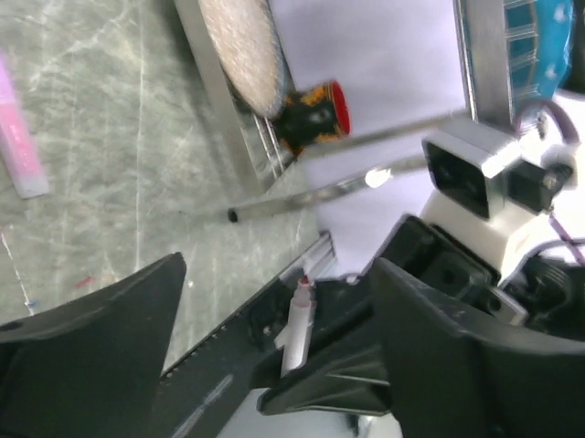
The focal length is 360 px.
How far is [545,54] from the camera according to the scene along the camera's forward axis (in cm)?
35.0

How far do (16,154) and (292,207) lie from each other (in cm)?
30.7

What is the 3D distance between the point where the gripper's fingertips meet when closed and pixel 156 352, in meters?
0.06

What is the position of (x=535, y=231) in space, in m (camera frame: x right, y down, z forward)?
(0.123, 0.005, 0.178)

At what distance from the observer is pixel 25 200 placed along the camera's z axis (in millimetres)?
289

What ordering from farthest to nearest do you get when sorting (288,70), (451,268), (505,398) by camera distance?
(288,70) → (451,268) → (505,398)

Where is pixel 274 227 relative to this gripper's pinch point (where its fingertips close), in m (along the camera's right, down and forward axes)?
(-0.024, -0.006, 0.497)

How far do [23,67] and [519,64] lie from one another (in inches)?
18.46

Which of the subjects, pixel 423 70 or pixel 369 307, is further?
pixel 423 70

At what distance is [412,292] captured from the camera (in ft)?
0.33

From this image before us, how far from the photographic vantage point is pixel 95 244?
33.9 cm

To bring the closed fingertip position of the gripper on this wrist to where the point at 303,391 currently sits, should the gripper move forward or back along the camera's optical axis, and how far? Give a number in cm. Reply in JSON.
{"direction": "forward", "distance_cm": 2.7}

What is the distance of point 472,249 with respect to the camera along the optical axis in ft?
0.61

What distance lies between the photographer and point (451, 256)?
0.17 metres

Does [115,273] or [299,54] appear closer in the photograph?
[115,273]

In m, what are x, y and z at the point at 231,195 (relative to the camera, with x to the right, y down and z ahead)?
(-0.090, -0.039, 0.540)

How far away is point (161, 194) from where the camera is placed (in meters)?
0.42

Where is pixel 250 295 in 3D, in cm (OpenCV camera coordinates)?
(-6.3, 11.5, 55.5)

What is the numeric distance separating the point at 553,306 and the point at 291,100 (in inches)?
20.20

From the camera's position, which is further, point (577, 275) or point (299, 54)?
point (299, 54)

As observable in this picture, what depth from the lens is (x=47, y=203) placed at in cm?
30.4

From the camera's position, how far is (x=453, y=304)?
94mm

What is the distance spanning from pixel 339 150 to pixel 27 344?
676mm

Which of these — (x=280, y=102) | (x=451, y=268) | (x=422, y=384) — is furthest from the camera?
(x=280, y=102)

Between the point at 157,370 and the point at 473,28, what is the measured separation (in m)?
0.39

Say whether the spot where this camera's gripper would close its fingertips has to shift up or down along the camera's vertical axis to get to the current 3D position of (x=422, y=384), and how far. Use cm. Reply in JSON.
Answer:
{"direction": "down", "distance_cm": 2.4}

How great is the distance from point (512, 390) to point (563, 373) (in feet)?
0.03
